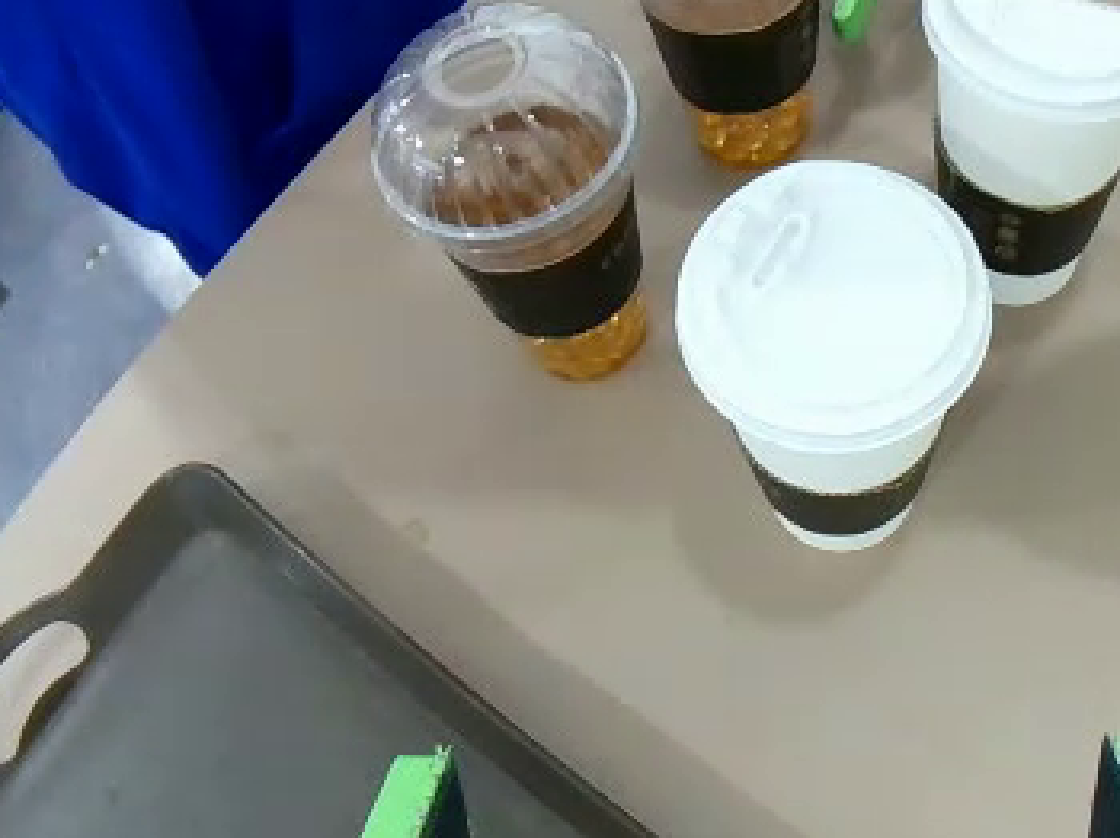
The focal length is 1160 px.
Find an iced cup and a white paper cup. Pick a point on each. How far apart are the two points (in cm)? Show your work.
Iced cup: pixel (507, 116), depth ≈ 35.0 cm
White paper cup: pixel (833, 318), depth ≈ 31.6 cm
Offset across the image ≈ 11.8 cm
Depth offset = 35.0 − 31.6 = 3.4 cm
Straight-line distance = √(offset across the image² + depth offset²) = √(11.8² + 3.4²) = 12.3 cm
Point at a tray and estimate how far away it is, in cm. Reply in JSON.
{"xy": [193, 778], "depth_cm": 44.9}
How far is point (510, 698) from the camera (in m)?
0.45
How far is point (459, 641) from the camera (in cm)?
46.3
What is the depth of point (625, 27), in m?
0.58
